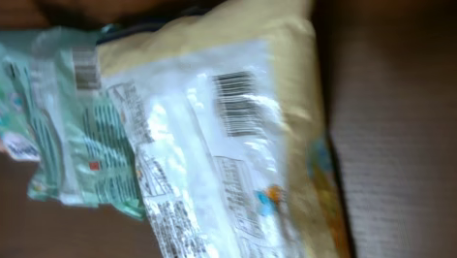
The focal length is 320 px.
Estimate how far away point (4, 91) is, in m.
0.18
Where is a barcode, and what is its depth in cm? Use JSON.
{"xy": [233, 83], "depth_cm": 13.2}
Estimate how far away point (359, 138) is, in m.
0.16
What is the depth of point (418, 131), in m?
0.15
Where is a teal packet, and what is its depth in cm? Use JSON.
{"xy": [43, 61], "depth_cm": 16.9}
